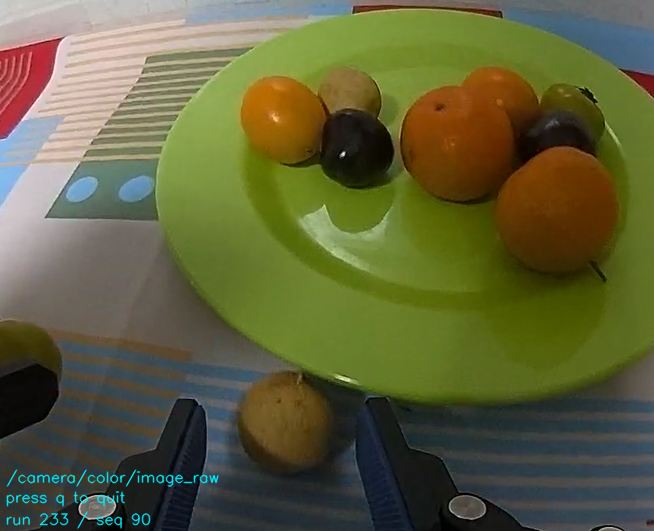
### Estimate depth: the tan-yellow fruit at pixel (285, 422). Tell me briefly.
Approximately 11.7 cm.

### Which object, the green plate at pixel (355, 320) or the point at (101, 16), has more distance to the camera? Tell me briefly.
The point at (101, 16), I'd say.

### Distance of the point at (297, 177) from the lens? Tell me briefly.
Maybe 19.3 cm.

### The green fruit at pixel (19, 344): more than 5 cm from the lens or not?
Yes.

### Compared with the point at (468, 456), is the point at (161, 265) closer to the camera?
No.

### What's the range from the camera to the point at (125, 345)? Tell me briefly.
15.9 cm, roughly.

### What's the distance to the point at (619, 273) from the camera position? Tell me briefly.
Estimated at 14.2 cm.

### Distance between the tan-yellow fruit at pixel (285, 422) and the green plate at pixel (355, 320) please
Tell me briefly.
Approximately 3.9 cm.

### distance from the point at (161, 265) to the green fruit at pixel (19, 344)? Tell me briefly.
Around 6.9 cm.

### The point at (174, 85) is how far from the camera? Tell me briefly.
It's about 25.8 cm away.

